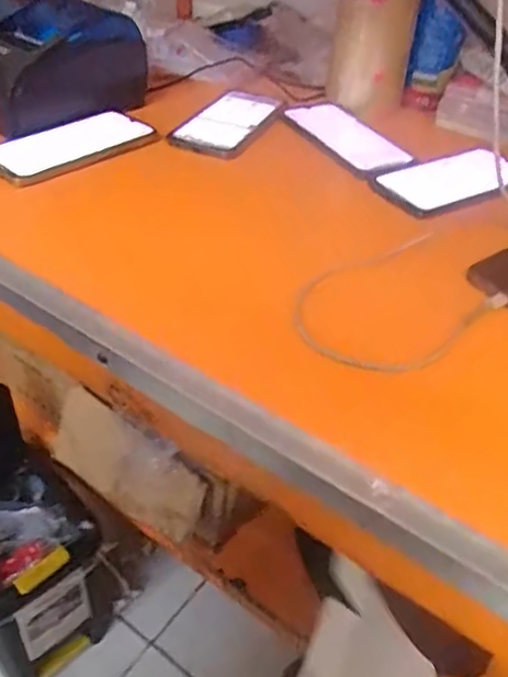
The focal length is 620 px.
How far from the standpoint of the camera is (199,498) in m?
0.81

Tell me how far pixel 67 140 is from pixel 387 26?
1.275 feet

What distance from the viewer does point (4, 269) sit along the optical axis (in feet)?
1.50

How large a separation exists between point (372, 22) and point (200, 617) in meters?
0.99

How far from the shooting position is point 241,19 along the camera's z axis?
2.970 ft

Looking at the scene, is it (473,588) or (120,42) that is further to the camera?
(120,42)

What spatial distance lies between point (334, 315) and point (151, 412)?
1.207ft

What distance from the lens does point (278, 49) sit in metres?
0.91

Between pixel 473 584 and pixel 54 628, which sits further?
pixel 54 628

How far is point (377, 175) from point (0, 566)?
0.76 m

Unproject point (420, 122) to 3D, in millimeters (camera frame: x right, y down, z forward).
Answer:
(219, -284, 797)

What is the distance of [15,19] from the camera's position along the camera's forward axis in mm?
657

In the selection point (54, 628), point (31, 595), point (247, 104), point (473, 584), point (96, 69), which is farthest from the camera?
point (54, 628)

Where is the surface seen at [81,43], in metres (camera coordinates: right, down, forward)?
(-0.177, -0.303, 0.623)

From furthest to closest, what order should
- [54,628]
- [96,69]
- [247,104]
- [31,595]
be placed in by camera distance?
[54,628], [31,595], [247,104], [96,69]

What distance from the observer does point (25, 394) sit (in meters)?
1.03

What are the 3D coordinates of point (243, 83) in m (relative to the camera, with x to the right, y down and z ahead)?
(-0.014, -0.338, 0.806)

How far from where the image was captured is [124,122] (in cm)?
68.7

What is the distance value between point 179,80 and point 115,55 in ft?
0.55

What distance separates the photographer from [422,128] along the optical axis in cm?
80.2

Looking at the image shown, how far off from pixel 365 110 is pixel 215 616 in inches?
34.92

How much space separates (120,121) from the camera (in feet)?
2.25

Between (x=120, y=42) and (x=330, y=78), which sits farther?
(x=330, y=78)
